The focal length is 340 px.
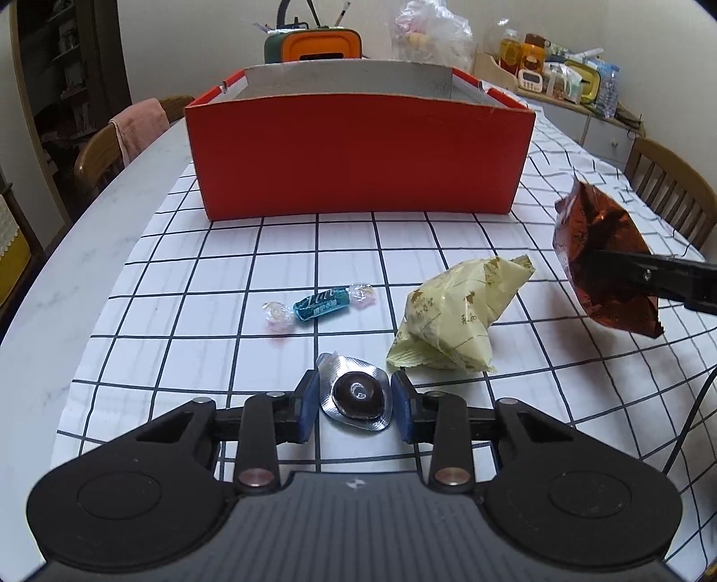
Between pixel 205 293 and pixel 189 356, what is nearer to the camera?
pixel 189 356

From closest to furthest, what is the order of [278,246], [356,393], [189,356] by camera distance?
1. [356,393]
2. [189,356]
3. [278,246]

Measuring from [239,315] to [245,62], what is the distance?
1.104m

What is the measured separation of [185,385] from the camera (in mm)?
171

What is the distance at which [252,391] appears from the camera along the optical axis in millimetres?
172

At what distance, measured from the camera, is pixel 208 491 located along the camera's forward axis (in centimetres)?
5.2

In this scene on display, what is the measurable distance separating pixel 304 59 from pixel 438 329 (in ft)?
2.237

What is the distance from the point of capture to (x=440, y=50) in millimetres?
585

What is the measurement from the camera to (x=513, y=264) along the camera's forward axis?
0.514ft

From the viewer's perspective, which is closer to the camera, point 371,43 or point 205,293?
point 205,293

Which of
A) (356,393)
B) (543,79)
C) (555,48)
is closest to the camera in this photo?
(356,393)

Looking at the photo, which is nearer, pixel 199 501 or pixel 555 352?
pixel 199 501

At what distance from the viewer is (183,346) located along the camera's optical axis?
0.622ft

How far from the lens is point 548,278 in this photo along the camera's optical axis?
0.237 m

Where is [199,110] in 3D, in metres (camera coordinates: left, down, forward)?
(0.114, -0.138, 0.199)

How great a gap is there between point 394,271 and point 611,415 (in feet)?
0.598

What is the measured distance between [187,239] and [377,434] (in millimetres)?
224

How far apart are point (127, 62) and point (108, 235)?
1125mm

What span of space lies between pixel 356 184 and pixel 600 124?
1.047 m

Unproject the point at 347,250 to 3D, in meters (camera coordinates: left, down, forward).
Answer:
(0.005, -0.037, 0.254)

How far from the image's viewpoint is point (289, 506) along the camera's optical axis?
50 millimetres

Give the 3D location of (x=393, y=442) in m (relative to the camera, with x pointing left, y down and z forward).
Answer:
(-0.019, 0.070, 0.153)

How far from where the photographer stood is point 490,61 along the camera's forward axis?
0.790 m
